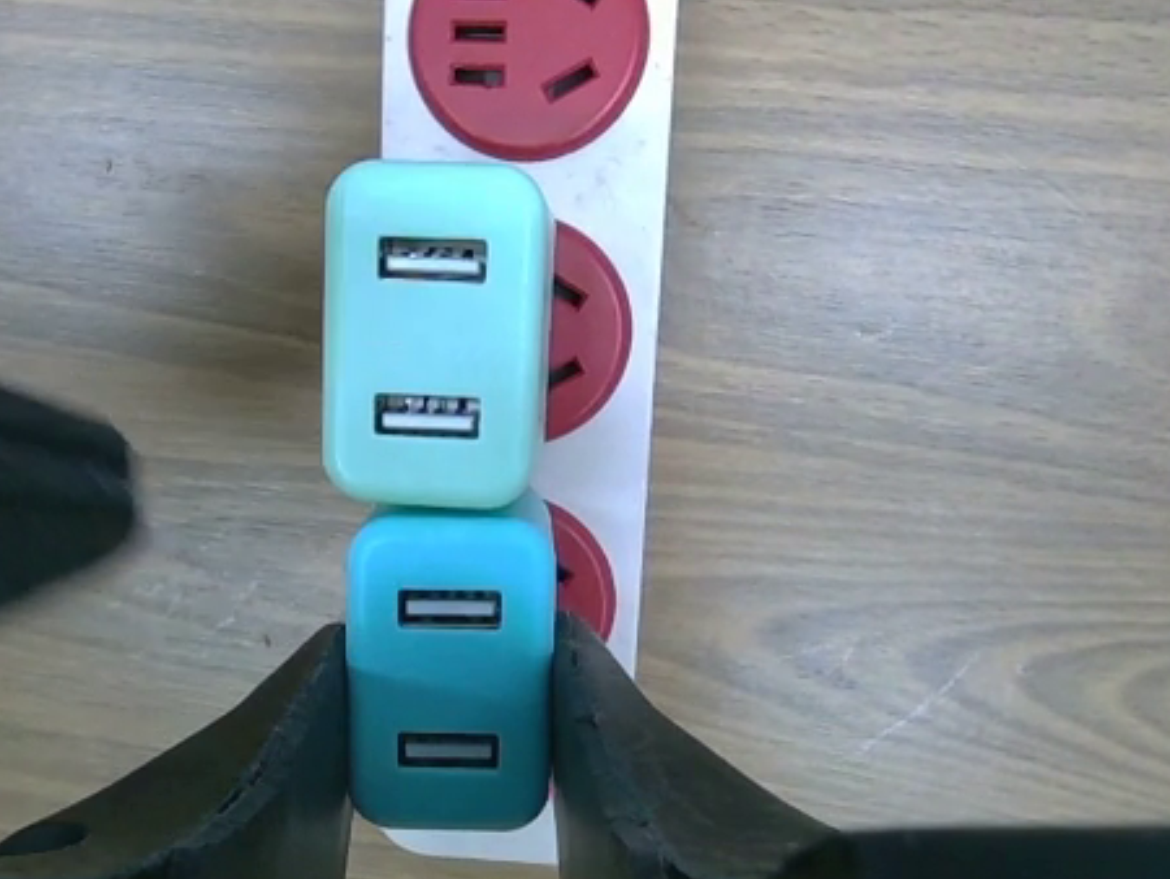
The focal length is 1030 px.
The teal two-port plug at (438, 245) has a width of 24 millimetres.
In the real world, the longest dimension of the teal two-port plug at (438, 245) is about 37 millimetres.
